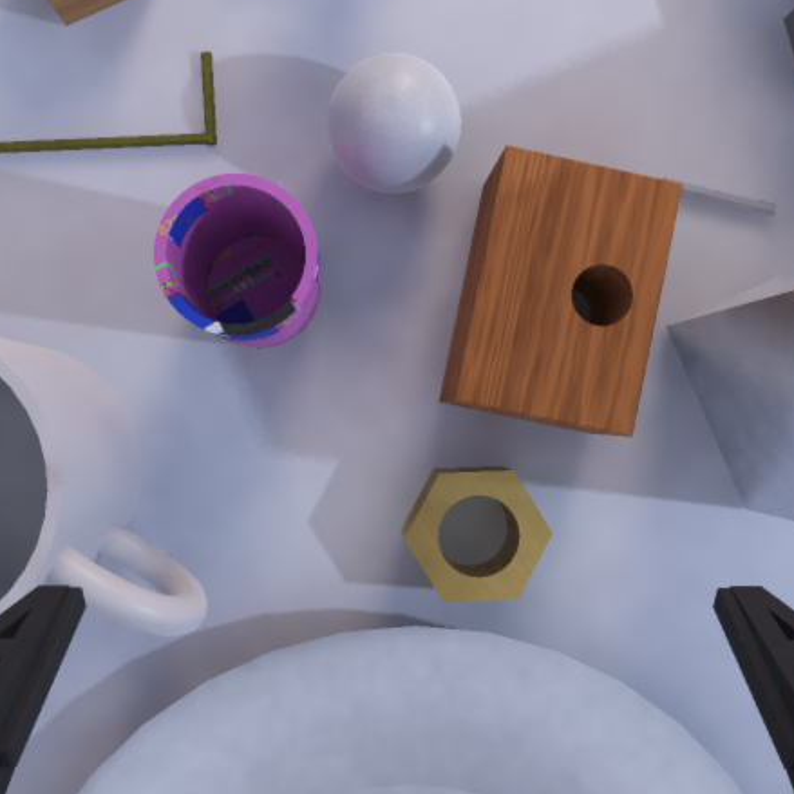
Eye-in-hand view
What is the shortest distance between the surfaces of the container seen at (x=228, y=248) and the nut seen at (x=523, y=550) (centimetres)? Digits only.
6.0
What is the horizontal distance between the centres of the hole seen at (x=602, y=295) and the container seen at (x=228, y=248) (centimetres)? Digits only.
9.8
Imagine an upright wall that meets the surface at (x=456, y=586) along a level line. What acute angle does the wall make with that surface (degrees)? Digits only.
90
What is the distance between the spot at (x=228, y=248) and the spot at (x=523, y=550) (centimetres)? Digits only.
13.0
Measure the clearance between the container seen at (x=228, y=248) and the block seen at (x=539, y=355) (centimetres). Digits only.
4.3
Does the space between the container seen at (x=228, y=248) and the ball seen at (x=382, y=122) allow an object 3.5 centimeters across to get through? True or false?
false
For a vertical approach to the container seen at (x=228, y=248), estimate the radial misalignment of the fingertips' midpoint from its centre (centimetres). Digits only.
7.6
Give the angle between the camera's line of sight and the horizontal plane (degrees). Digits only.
87
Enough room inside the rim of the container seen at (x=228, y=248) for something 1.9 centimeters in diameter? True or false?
true
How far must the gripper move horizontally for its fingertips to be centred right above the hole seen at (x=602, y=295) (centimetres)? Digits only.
8.6
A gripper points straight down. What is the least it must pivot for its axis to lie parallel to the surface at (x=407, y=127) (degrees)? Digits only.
68
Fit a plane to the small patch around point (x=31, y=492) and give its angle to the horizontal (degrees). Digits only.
0
